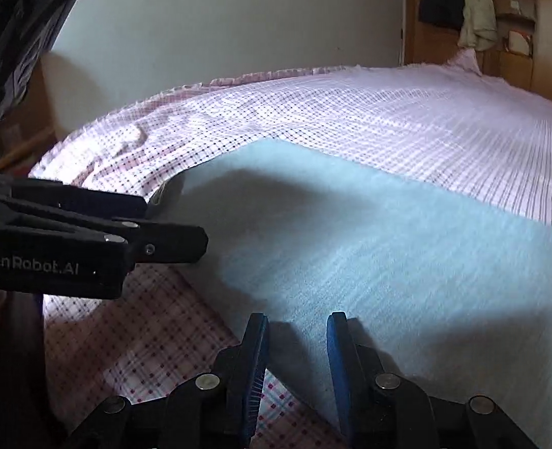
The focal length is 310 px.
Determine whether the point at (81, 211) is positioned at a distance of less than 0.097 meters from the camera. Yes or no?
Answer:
no
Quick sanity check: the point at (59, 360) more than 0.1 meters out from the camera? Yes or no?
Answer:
yes
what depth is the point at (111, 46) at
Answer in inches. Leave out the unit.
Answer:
44.4
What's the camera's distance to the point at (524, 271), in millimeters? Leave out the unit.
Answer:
148
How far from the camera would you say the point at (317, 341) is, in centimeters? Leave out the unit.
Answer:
13.3
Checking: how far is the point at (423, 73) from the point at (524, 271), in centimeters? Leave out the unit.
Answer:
101.7
